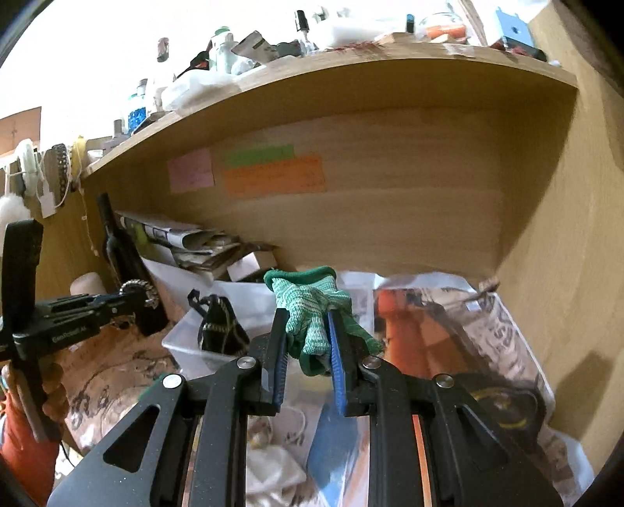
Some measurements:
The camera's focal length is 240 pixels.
Find a green knitted glove and give the pixel.

[312, 308]

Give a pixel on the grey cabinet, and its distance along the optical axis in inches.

I can't see the grey cabinet here.

what depth is pixel [176, 369] at
Answer in a sentence.

I'd estimate 11.7 inches.

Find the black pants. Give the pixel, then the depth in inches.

No black pants in view, so I can't say.

